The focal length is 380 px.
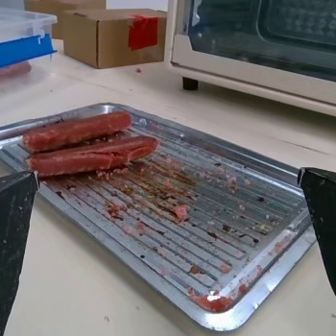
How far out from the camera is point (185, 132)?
1.094 feet

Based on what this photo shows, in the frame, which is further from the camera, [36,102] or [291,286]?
[36,102]

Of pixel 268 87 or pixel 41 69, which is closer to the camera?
pixel 268 87

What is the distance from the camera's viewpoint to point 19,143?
0.299m

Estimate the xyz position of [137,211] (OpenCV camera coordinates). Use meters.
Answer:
(-0.019, 0.027, 0.230)

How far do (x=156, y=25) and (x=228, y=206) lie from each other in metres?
0.410

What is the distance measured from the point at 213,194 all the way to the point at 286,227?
0.052 meters

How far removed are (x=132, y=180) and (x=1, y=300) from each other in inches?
7.41

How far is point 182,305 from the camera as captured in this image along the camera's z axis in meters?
0.162

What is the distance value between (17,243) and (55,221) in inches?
5.32

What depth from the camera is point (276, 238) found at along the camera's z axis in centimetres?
21.4

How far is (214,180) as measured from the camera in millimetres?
272

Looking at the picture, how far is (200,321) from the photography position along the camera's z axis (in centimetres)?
15.6

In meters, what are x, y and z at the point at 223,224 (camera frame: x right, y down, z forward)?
(0.032, 0.033, 0.225)

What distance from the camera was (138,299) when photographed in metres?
0.169

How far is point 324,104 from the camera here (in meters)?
0.361

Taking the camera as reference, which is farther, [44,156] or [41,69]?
[41,69]
